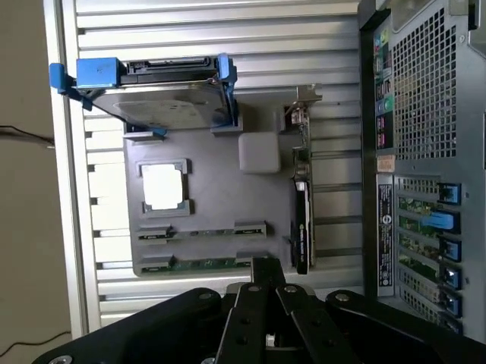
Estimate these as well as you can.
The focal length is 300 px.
the case wall near (421, 151)-to-ram near (202, 265) depth gap	9.2 centimetres.
depth of the blue caddy near (167, 98)	22.1 centimetres.
point (416, 76) depth (from camera)	25.5 centimetres.
